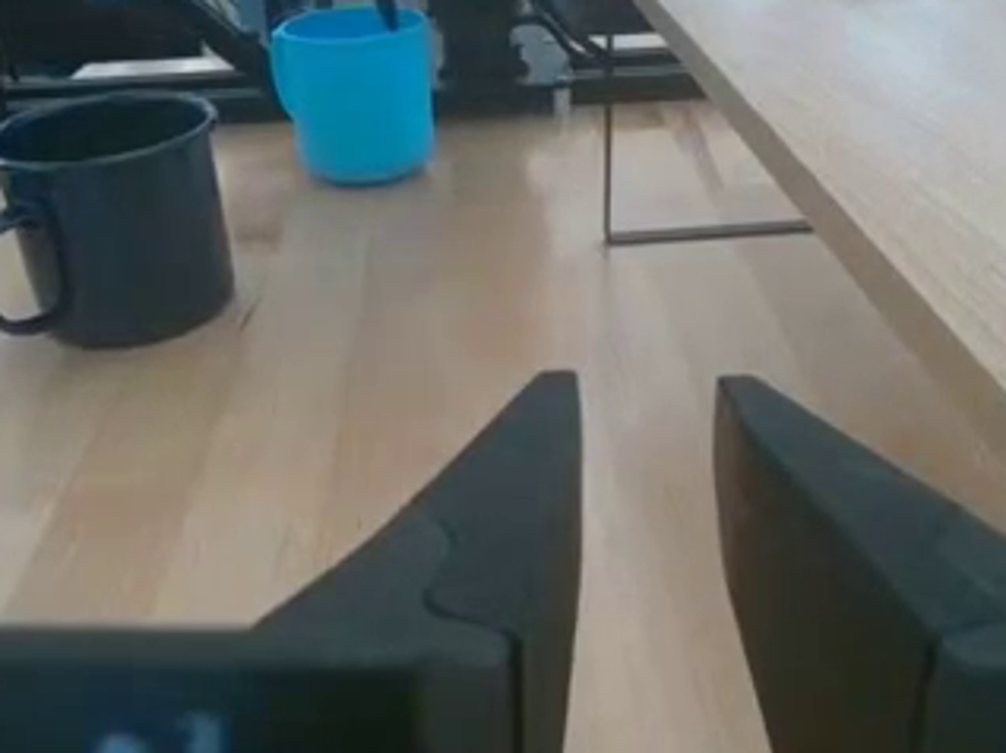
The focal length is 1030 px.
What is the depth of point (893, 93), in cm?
27.6
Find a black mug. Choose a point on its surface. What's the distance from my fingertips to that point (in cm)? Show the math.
Where the fingertips would meet: at (638, 451), depth ≈ 10.9 cm
Black mug: at (105, 181), depth ≈ 42.4 cm
Forward = object depth - fingertip depth = 42.4 - 10.9 = 31.5 cm
Right of the fingertips ≈ -18.9 cm
Down from the fingertips ≈ -5.7 cm
Total distance = √(forward² + right² + down²) = √(31.5² + (-18.9)² + (-5.7)²) = 37.2 cm
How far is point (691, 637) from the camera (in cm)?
29.6
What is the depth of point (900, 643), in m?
0.061
